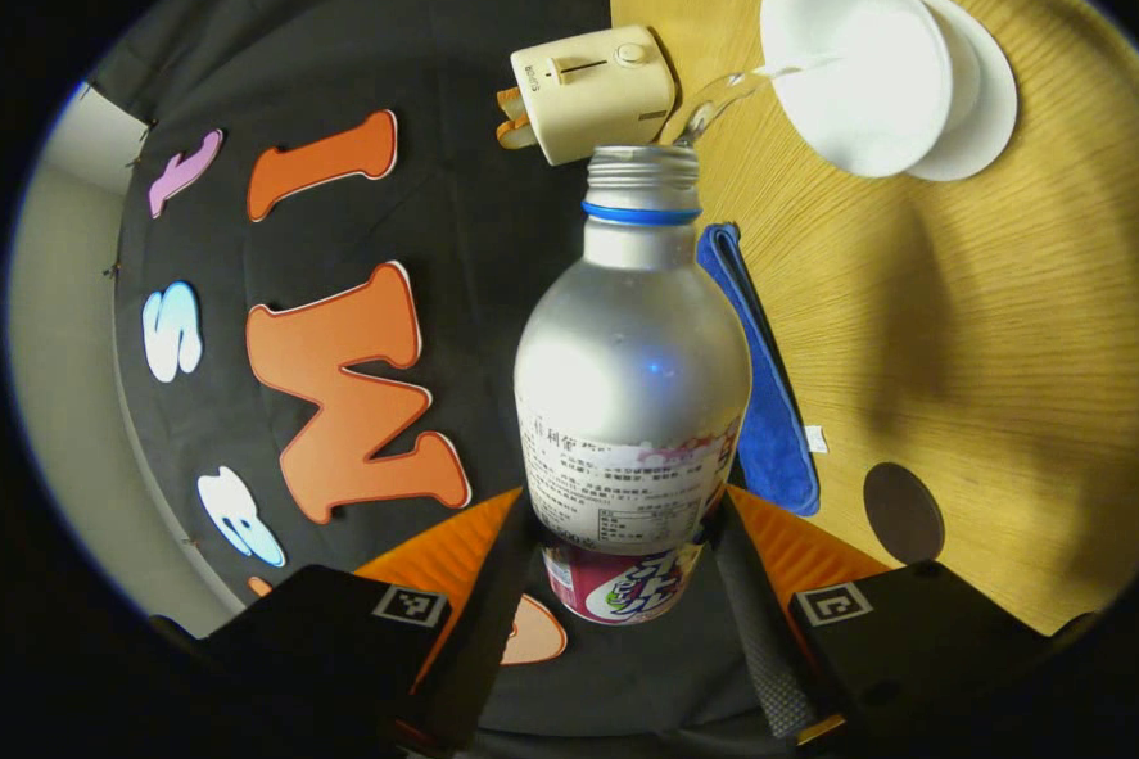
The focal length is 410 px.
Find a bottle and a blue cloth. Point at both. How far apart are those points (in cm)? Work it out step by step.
Bottle: pixel (629, 370), depth ≈ 7.8 cm
Blue cloth: pixel (772, 447), depth ≈ 34.6 cm
Gap across the image ≈ 18.5 cm
Depth gap = 34.6 - 7.8 = 26.8 cm
Distance = sqrt(gap across the image^2 + depth gap^2) = sqrt(18.5^2 + 26.8^2) = 32.6 cm
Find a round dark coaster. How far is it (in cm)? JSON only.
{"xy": [904, 515], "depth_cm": 19.1}
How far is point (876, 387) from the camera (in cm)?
21.0
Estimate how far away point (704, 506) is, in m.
0.099
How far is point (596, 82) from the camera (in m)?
0.338
